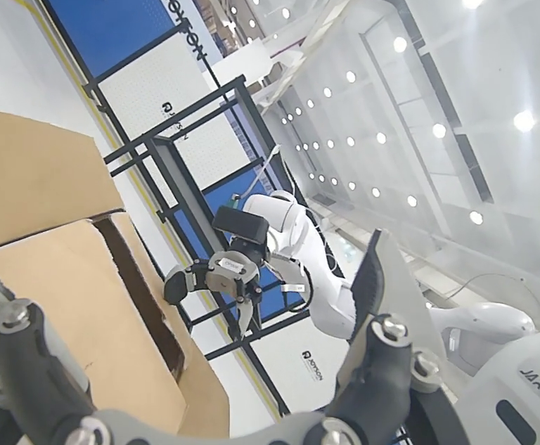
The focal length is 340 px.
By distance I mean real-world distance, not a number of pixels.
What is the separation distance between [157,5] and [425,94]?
3.918 m

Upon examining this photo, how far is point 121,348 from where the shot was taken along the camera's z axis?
31.0cm

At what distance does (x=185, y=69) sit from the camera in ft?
9.851

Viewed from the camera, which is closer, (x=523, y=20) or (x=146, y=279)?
(x=146, y=279)

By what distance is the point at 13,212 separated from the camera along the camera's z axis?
9.52 inches

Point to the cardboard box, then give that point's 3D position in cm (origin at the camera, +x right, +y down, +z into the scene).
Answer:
(82,278), at (-17.8, 5.4, 29.7)

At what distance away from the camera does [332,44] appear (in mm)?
5723

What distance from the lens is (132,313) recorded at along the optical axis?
0.360 metres

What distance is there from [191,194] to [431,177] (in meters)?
5.446

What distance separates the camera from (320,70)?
19.870ft

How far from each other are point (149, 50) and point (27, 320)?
3465 mm

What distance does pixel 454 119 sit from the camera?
5.079 metres

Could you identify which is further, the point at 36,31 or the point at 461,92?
the point at 461,92

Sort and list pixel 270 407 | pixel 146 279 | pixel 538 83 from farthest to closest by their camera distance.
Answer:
pixel 538 83
pixel 270 407
pixel 146 279

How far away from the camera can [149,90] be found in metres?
3.014

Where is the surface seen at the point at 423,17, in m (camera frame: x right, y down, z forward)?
(1.962, -2.624, 4.524)

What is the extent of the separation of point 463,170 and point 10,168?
19.630 ft

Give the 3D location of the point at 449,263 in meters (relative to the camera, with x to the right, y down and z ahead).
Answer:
(2.958, 0.675, 6.085)
